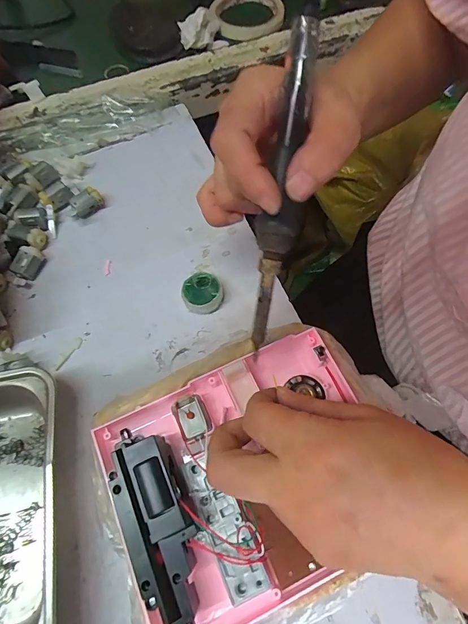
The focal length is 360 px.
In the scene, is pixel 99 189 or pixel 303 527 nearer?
pixel 303 527

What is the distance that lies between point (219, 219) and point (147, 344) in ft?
0.400

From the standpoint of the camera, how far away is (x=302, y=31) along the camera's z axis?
0.581 feet

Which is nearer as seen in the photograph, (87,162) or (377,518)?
(377,518)

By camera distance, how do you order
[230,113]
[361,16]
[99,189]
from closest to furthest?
[230,113] < [99,189] < [361,16]

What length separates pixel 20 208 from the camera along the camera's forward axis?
328 mm

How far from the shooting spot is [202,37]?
42.3 cm

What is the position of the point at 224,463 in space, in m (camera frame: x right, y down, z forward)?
(-0.005, 0.076, 0.179)

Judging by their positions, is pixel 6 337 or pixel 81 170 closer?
pixel 6 337

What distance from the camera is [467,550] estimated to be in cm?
14.7

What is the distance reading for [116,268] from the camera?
1.061 ft

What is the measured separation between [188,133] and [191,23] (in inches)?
6.14

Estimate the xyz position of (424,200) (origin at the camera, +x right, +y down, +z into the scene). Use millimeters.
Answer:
(133, -77, 250)

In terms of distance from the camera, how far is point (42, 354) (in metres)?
0.292

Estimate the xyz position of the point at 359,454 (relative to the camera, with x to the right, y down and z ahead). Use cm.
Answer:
(5.5, 6.2, 15.6)

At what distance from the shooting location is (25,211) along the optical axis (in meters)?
0.327

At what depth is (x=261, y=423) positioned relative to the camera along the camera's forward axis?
186 mm

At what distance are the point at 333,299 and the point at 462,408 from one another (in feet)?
0.922

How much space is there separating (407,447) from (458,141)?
0.635 feet

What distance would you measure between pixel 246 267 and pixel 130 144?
0.648 feet

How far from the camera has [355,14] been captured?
1.453ft

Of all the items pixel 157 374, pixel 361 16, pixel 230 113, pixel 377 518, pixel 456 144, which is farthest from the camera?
pixel 361 16

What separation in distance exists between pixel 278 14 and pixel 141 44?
18.0 centimetres
